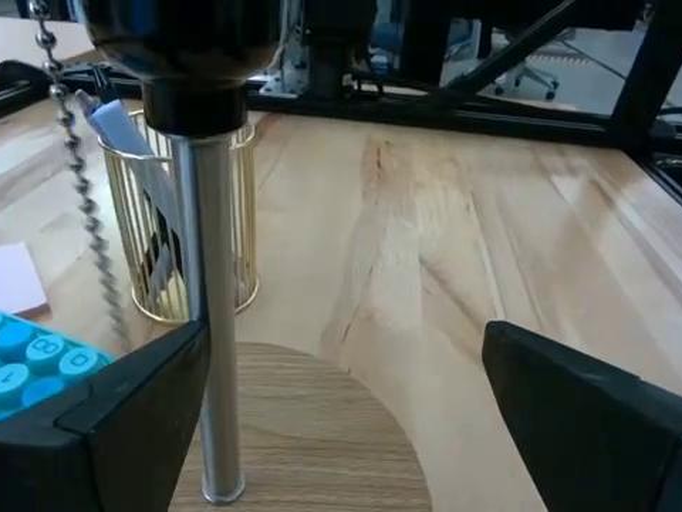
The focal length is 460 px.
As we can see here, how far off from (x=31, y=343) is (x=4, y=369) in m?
0.016

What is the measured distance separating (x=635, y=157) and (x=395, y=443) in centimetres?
53.3

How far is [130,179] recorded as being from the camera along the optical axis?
0.724ft

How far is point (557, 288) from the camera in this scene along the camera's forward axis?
1.056 ft

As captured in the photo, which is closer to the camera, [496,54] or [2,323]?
[2,323]

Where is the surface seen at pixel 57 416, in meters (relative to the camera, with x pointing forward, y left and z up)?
(0.060, 0.039, -0.022)

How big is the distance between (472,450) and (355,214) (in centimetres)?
21.5

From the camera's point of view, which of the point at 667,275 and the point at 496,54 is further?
the point at 496,54

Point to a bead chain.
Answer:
(76, 157)

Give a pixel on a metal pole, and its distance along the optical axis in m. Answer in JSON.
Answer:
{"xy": [219, 327], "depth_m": 0.109}

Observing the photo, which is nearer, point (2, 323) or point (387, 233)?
point (2, 323)

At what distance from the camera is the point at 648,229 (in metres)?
0.403

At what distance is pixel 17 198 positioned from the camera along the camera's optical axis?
355 millimetres

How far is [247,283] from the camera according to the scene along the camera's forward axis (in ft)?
0.895

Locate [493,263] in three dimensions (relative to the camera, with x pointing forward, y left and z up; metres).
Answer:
(0.338, -0.109, -0.006)

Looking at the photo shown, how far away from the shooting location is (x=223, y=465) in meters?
0.135

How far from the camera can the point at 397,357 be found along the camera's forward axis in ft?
0.832

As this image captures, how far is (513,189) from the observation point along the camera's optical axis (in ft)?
1.465

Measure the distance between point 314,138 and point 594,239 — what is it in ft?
0.961
